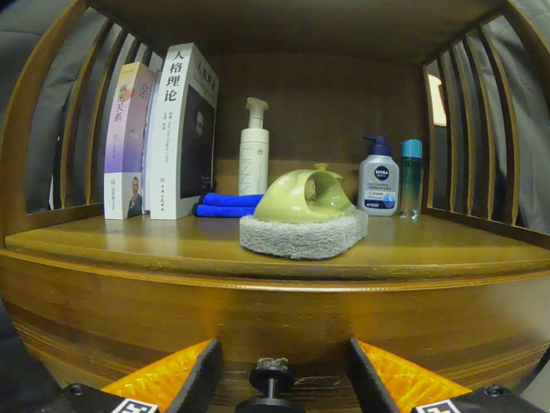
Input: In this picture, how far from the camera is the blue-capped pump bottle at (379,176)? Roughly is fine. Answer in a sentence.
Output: Judging by eye, the blue-capped pump bottle at (379,176) is 38 centimeters from the camera.
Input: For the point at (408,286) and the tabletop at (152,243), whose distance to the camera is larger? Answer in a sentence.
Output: Measured from the camera, the farther of the point at (408,286) and the tabletop at (152,243) is the tabletop at (152,243).
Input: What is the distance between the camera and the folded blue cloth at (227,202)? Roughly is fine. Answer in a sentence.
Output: The picture puts the folded blue cloth at (227,202) at a depth of 33 centimeters.
